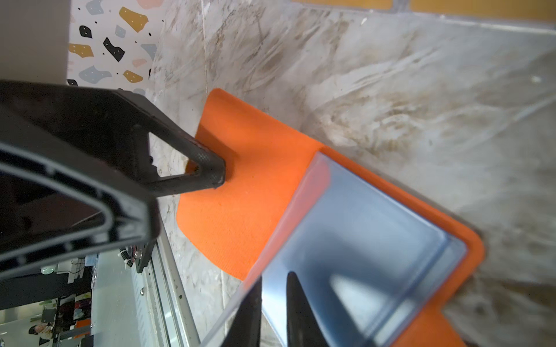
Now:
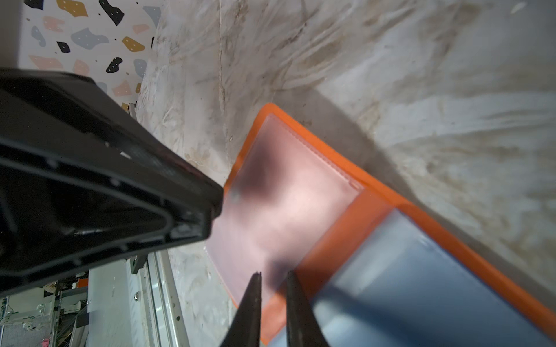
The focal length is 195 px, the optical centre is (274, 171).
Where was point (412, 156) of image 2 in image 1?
[324, 114]
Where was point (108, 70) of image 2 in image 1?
hidden
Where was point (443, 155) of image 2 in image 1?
[338, 109]
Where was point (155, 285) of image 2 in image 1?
[159, 276]
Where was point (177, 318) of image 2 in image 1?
[180, 297]
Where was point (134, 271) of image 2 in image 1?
[139, 271]
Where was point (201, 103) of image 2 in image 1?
[193, 113]
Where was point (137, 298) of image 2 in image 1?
[143, 293]
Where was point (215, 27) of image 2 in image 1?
[201, 54]
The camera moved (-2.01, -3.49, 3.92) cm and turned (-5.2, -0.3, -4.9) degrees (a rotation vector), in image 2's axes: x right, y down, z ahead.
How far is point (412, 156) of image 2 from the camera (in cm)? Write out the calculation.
Same point in image 1: (324, 114)
Lens distortion: small
With the camera's turn undone = (324, 114) rotated by (5.2, 0.3, 4.9) degrees = (332, 99)
Disparity in x = 332 − 412 = -80 px
Pixels from centre = 332 − 274 = 58 px
Depth = (focal length × move right − pixels from centre × move ahead) ÷ disparity = (195 × (-2.01) − 58 × 3.92) ÷ (-80) = (-391.95 − 227.36) ÷ (-80) = -619.31 ÷ (-80) = 7.7 cm
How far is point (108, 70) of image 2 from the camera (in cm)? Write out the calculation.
Same point in image 1: hidden, so can't triangulate
Depth ≈ 45.4 cm
